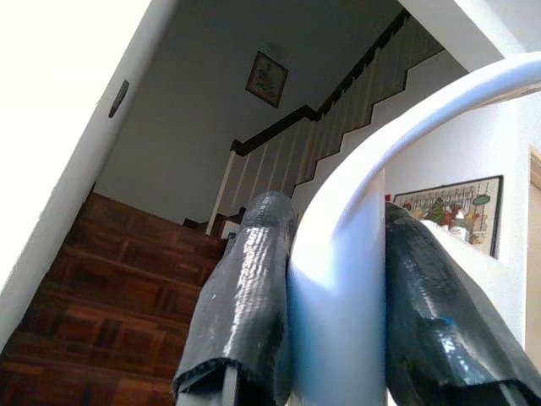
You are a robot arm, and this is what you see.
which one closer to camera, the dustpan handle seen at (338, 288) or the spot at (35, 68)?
The dustpan handle seen at (338, 288) is nearer.

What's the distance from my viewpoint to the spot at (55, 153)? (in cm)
Close to 59.7 centimetres.

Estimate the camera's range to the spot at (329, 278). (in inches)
Its depth is about 2.5 inches.

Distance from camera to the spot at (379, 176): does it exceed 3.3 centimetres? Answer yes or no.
yes

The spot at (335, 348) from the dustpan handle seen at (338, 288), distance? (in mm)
It comes to 11 millimetres.

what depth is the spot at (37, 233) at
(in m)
Approximately 0.645 metres.

